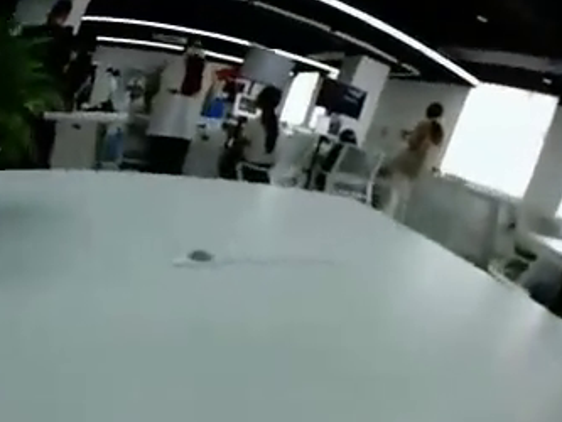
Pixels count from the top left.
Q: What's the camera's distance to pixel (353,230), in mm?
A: 872 millimeters
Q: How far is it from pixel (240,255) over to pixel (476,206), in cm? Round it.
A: 126 centimeters
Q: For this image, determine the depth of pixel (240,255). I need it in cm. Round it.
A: 58 centimeters
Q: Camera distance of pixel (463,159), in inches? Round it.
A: 201 inches
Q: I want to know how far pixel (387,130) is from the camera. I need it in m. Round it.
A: 6.36 meters
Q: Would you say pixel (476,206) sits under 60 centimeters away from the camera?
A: No
